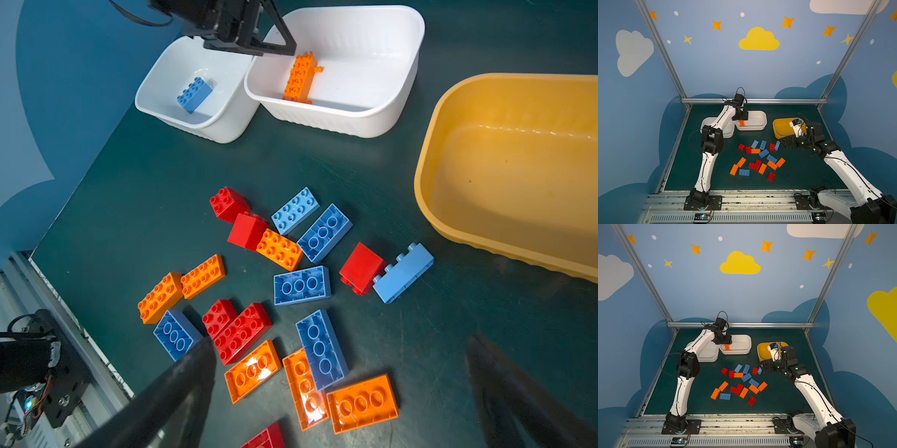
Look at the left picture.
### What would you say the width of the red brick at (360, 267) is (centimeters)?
roughly 3.4 cm

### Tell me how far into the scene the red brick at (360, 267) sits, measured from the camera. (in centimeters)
It's 27.0 cm away.

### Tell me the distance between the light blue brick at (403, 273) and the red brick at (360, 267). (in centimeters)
roughly 4.4 cm

